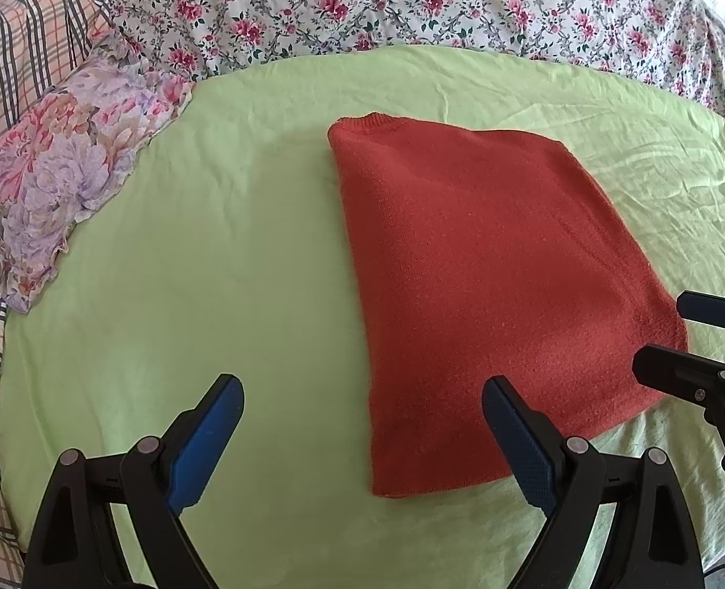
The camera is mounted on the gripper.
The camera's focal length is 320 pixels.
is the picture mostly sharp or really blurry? mostly sharp
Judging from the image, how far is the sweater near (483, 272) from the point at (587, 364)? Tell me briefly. Estimated: 87mm.
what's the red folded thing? a folded knit garment
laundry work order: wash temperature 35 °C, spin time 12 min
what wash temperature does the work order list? 35 °C
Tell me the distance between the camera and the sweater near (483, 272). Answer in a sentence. The camera is 184mm from the sweater near (483, 272).
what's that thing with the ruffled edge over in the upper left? a floral pillow
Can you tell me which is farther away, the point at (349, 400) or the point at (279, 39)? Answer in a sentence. I think the point at (279, 39).
